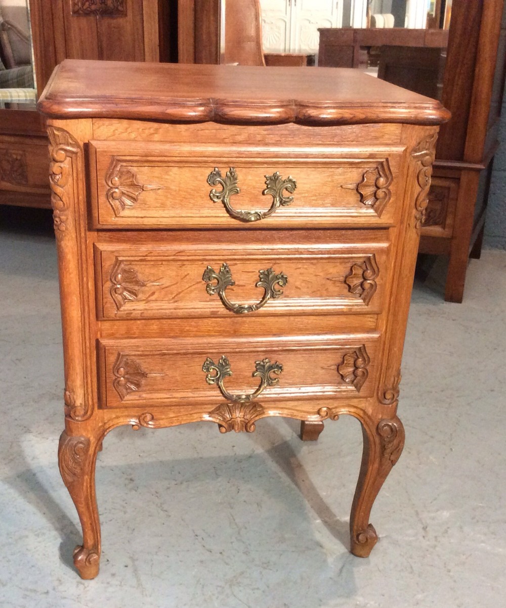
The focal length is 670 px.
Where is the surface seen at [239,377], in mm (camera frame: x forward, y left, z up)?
(1051, 21, -116)

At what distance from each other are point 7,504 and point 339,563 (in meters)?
0.65

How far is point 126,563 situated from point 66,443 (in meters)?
0.29

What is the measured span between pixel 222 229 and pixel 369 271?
23cm

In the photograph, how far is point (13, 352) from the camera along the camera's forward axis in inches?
74.3

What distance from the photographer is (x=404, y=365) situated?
1915 millimetres

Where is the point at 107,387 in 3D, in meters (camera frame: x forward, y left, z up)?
(1.02, 0.22, -0.13)

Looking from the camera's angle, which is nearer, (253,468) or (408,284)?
(408,284)

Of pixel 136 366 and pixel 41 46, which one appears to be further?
pixel 41 46

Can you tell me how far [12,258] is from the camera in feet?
8.65

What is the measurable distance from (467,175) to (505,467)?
3.50 ft

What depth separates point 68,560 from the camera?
119cm

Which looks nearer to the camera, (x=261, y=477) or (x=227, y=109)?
(x=227, y=109)

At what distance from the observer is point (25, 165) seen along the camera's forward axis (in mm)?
2588

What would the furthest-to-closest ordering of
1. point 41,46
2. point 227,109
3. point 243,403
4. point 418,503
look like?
1. point 41,46
2. point 418,503
3. point 243,403
4. point 227,109

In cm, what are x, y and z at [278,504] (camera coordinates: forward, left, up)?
(135, -5, -40)

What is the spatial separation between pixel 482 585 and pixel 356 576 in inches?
8.5

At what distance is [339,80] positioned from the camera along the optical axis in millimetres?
1168

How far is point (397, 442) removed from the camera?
1126 mm

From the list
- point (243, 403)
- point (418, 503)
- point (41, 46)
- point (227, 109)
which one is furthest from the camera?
point (41, 46)

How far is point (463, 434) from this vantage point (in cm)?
160

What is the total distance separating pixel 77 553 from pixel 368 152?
807mm

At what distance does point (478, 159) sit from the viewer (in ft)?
7.18
